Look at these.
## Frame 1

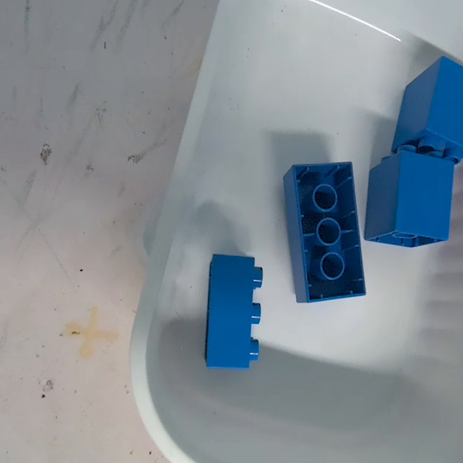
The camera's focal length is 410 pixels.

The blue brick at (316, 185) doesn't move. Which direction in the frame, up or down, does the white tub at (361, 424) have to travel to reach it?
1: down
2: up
2
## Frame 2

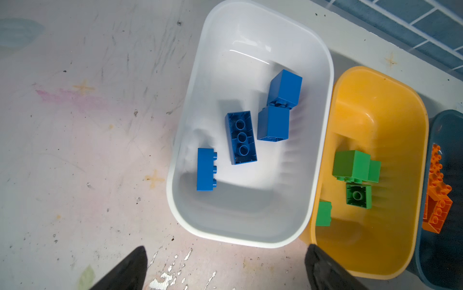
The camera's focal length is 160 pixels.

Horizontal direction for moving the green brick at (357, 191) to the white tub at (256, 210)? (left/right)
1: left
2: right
1
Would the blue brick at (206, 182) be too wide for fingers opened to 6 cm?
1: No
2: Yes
1
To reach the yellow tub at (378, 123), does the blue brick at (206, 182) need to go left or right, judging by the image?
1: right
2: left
1
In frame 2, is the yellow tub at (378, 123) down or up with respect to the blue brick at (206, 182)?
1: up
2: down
1
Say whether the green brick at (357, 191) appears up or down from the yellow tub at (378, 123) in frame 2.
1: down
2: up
1
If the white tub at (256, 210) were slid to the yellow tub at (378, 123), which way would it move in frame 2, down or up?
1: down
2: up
2
